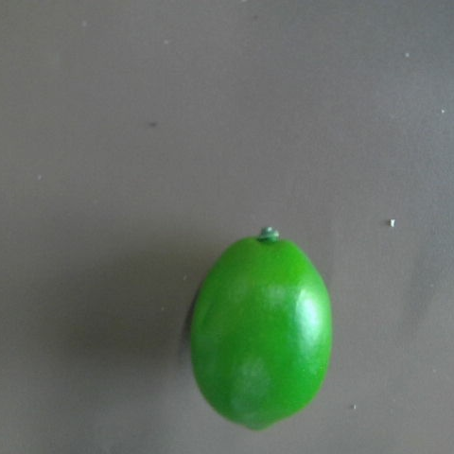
The width of the green lemon at (x=261, y=330) is 5 cm.
